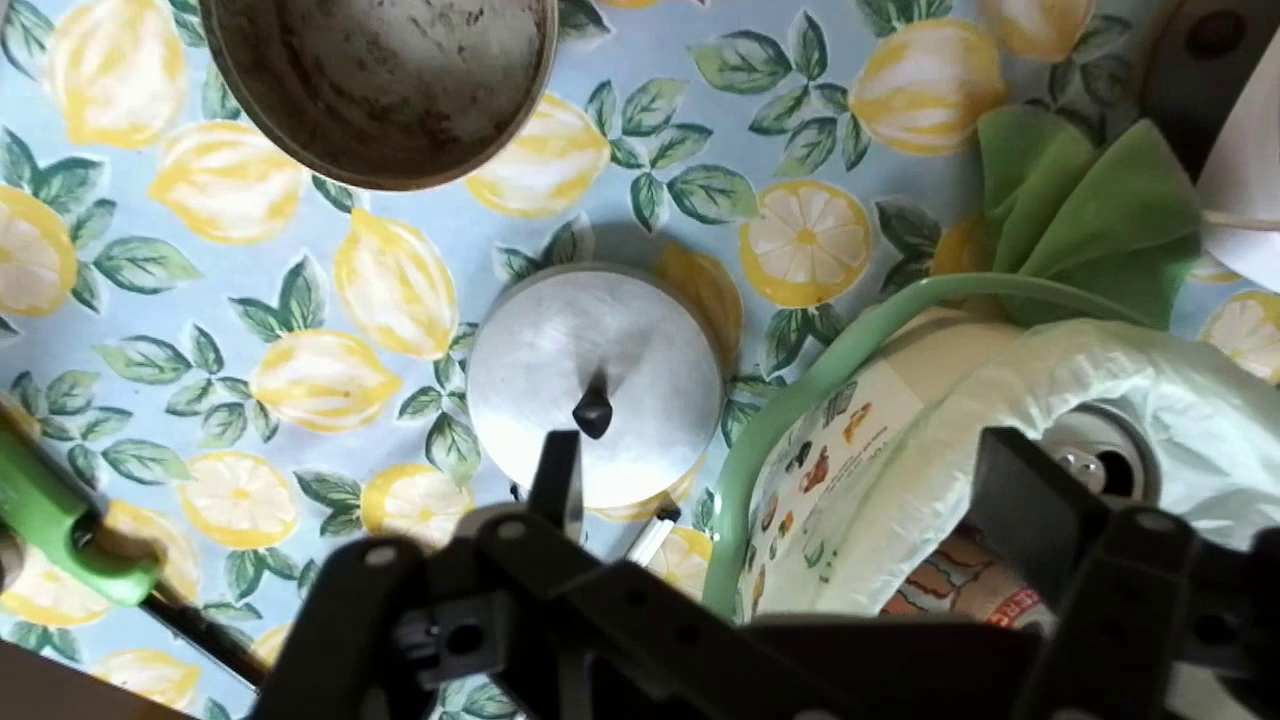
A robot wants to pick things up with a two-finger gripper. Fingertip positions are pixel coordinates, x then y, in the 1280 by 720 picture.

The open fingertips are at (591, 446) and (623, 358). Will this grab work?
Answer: Yes

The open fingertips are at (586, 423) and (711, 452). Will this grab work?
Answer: Yes

